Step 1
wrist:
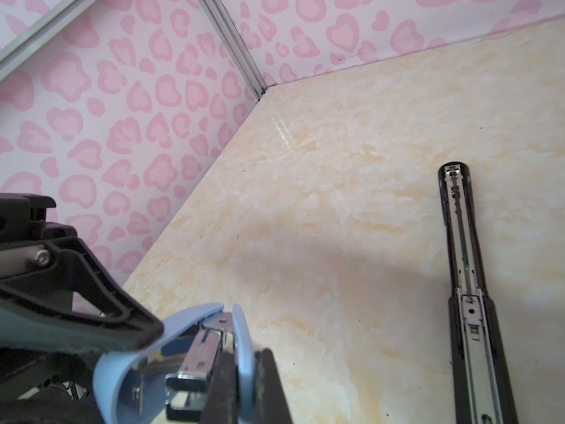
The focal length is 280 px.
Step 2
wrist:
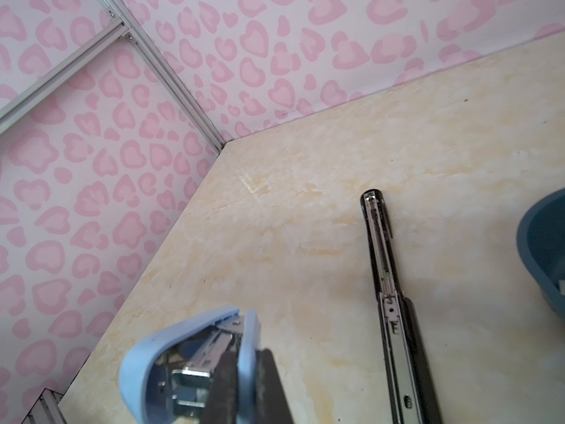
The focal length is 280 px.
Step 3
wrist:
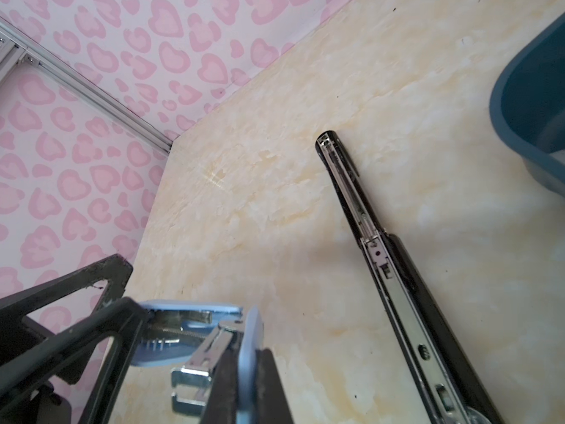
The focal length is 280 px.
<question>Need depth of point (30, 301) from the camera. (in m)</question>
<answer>Roughly 0.140 metres.</answer>
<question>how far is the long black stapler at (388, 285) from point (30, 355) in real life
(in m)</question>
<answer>Roughly 0.215 metres.</answer>
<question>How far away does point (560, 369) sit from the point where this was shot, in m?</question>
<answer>Roughly 0.180 metres.</answer>
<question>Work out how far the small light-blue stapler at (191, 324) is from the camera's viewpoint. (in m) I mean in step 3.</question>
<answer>Roughly 0.138 metres.</answer>
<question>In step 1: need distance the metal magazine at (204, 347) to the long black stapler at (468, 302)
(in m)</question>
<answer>Roughly 0.232 metres.</answer>
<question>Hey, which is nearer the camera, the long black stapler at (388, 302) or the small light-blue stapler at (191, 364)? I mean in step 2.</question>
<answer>The small light-blue stapler.</answer>
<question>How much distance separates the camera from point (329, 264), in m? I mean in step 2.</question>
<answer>Roughly 0.386 metres.</answer>
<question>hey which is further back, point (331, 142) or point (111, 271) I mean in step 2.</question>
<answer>Point (111, 271).</answer>
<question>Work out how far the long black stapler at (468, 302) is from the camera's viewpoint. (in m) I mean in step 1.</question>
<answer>Roughly 0.254 metres.</answer>
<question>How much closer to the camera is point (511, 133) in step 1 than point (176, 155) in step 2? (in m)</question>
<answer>0.445 metres.</answer>
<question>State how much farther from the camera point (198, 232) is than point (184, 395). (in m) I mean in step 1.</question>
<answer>Roughly 0.447 metres.</answer>
